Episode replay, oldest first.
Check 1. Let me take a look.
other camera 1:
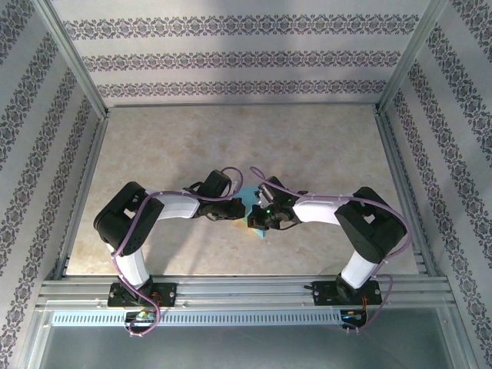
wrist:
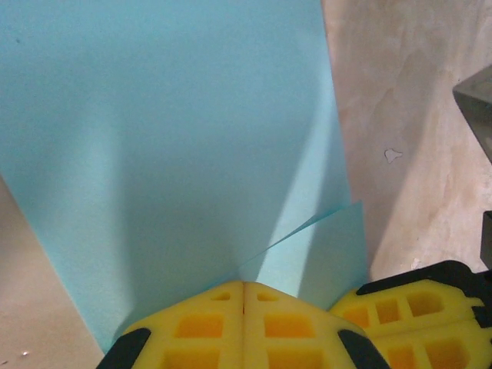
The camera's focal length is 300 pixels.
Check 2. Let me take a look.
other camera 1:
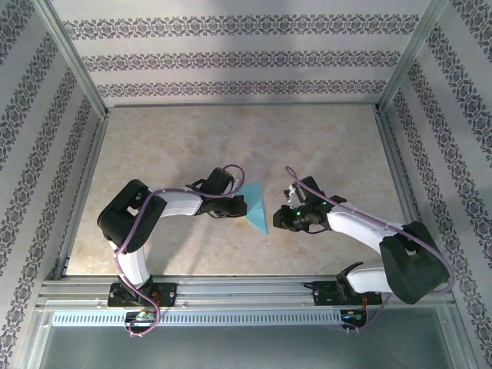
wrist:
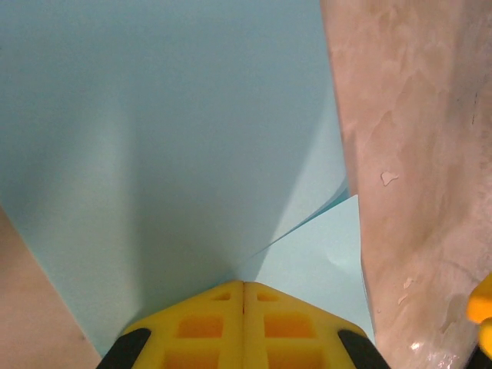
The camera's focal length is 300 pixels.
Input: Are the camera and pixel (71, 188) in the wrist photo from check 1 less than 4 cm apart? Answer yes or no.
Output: no
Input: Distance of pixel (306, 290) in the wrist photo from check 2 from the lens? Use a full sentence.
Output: Along the camera's viewing axis, pixel (306, 290) in the wrist photo from check 2 is 11.6 cm out.
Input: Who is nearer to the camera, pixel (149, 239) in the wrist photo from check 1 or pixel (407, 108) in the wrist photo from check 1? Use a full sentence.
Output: Checking pixel (149, 239) in the wrist photo from check 1 against pixel (407, 108) in the wrist photo from check 1, the one with less depth is pixel (149, 239) in the wrist photo from check 1.
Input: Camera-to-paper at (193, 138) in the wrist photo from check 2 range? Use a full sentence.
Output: The estimated depth of the paper at (193, 138) in the wrist photo from check 2 from the camera is 7.9 cm.
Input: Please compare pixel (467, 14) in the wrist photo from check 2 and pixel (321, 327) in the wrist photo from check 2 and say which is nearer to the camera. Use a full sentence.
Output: In the depth comparison of pixel (467, 14) in the wrist photo from check 2 and pixel (321, 327) in the wrist photo from check 2, the closer one is pixel (321, 327) in the wrist photo from check 2.
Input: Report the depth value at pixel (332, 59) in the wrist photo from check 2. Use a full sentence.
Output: In camera coordinates, pixel (332, 59) in the wrist photo from check 2 has a depth of 10.8 cm.
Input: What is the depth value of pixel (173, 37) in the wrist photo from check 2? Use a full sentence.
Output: The camera is separated from pixel (173, 37) in the wrist photo from check 2 by 7.2 cm.
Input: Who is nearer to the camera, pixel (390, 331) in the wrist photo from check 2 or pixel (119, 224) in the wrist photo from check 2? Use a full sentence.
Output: In the comparison between pixel (390, 331) in the wrist photo from check 2 and pixel (119, 224) in the wrist photo from check 2, the closer to the camera is pixel (119, 224) in the wrist photo from check 2.
